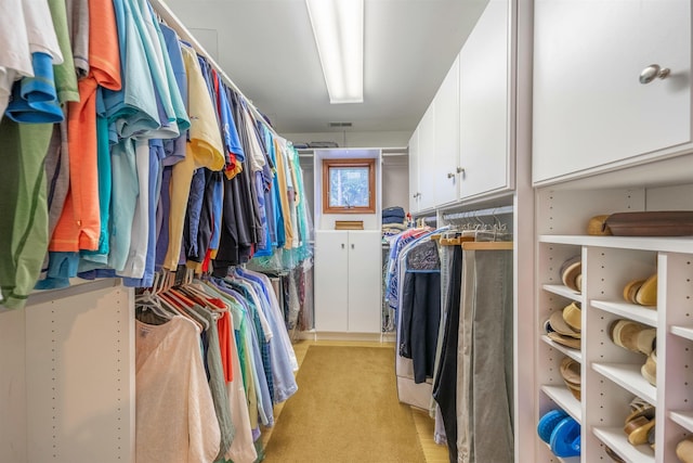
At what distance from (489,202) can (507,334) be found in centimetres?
61

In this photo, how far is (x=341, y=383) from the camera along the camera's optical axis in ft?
7.70

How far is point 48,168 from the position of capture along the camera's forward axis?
58 centimetres

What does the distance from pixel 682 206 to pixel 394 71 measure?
6.31 ft

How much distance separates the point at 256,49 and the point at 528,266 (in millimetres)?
2112

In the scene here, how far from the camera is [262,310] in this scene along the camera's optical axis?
1632 mm

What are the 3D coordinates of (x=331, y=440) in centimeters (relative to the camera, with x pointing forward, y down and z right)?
(173, 122, -9)

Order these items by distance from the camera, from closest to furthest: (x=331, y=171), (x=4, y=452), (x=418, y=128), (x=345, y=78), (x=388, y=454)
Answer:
(x=4, y=452) < (x=388, y=454) < (x=345, y=78) < (x=418, y=128) < (x=331, y=171)

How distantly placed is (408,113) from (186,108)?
8.44 feet

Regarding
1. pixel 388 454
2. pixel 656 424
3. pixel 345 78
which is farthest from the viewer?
pixel 345 78

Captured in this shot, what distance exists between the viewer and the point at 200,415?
1013 mm

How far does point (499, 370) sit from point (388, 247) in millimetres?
2171

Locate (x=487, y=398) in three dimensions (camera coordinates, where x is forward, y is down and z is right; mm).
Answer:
(1135, 640, 542)

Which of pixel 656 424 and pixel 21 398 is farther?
pixel 21 398

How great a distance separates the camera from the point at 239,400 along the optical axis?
4.04ft

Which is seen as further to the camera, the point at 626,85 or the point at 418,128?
the point at 418,128

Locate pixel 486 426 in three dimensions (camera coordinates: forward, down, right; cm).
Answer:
(113, 74, 53)

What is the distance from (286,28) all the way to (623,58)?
177cm

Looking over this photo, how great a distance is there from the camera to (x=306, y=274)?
3221mm

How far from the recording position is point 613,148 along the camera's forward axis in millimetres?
653

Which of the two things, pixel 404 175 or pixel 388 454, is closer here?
pixel 388 454

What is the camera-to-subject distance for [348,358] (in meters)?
2.80

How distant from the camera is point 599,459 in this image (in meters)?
0.80
